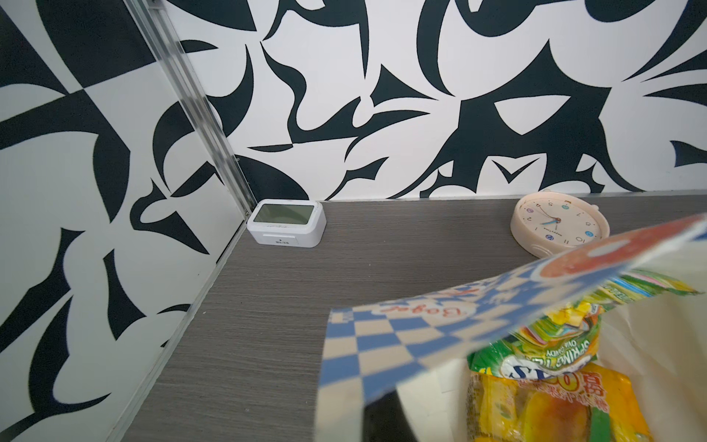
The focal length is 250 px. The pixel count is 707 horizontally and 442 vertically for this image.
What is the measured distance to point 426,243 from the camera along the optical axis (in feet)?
1.433

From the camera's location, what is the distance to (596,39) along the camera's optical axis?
36.3cm

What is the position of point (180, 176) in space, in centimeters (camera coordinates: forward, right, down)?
(44.9, -33.3, -5.9)

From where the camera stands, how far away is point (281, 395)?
298mm

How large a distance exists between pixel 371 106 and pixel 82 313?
0.498 m

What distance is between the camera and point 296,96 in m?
0.455

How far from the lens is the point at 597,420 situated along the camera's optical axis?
0.706ft

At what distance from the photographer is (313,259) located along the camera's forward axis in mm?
441

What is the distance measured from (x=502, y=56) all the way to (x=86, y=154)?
602 mm

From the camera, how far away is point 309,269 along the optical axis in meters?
0.426

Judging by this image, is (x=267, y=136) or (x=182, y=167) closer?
(x=182, y=167)

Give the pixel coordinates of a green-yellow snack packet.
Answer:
(547,352)

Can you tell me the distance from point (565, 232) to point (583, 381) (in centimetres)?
21.8

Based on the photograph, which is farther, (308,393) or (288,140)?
(288,140)

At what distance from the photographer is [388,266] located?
41.1cm

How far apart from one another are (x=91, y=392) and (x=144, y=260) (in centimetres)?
16.1

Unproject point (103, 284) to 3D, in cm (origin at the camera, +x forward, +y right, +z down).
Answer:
(33.2, -35.0, 9.3)

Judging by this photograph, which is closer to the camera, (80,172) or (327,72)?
(80,172)
